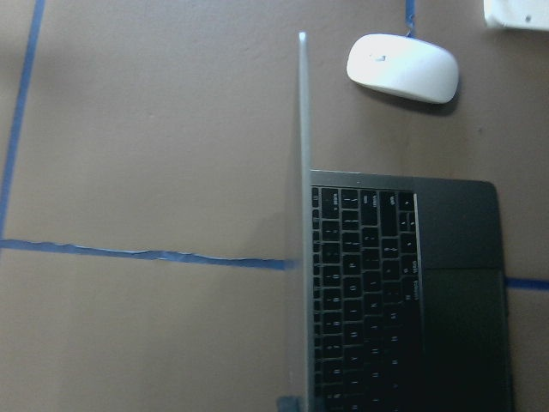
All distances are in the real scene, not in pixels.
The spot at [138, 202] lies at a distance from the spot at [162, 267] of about 2.6 inches.
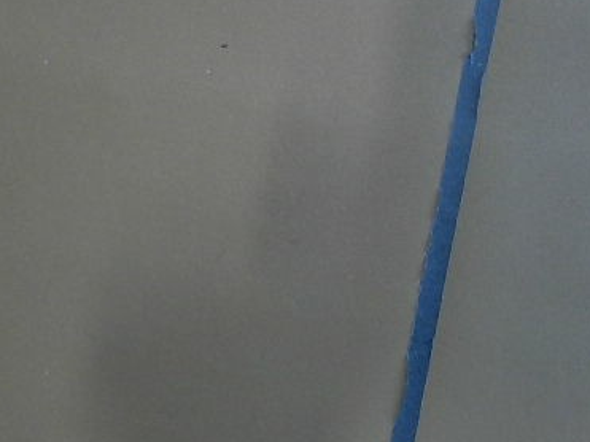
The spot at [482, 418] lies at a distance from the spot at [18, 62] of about 10.2 inches.
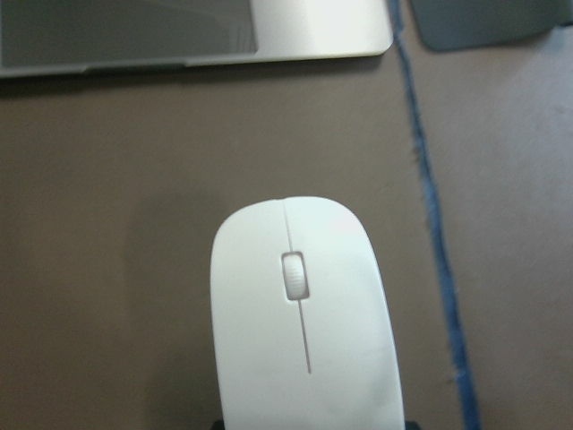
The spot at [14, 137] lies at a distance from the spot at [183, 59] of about 3.9 inches.
